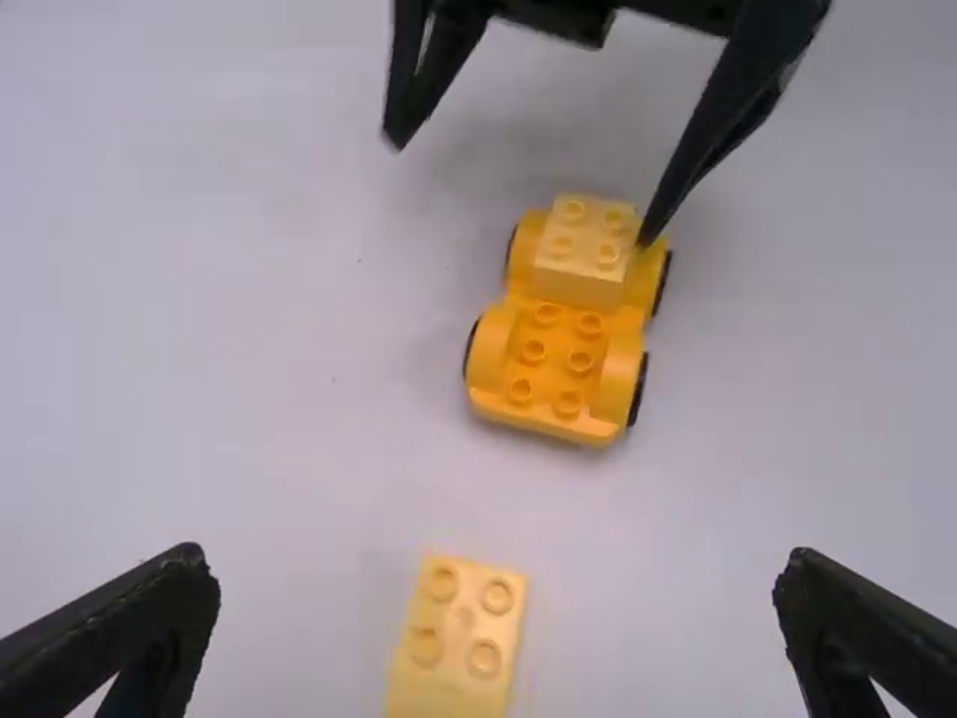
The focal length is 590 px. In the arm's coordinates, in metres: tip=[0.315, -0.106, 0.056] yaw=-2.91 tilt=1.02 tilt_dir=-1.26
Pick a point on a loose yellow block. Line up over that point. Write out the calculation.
Loose yellow block: pixel (456, 636)
Going straight down, the gripper lands at: (534, 646)
Offset right in the image: about -0.020 m
Offset up in the image: about -0.001 m
Image right, in the arm's axes = (cos(yaw), sin(yaw)) = (cos(-2.91), sin(-2.91)) = (-0.973, -0.230)
Image up, in the arm's axes = (-sin(yaw), cos(yaw)) = (0.230, -0.973)
Move = offset right * image right + offset up * image up = -0.020 * (-0.973, -0.230) + (-0.001) * (0.230, -0.973) = (0.019, 0.006) m
Target = tip + move = (0.315, -0.106) + (0.019, 0.006) = (0.334, -0.100) m
Distance to move = sqrt(0.019^2 + 0.006^2) = 0.01992 m
Lined up to begin with (within 0.02 m)? 0.01992 < 0.02, so yes
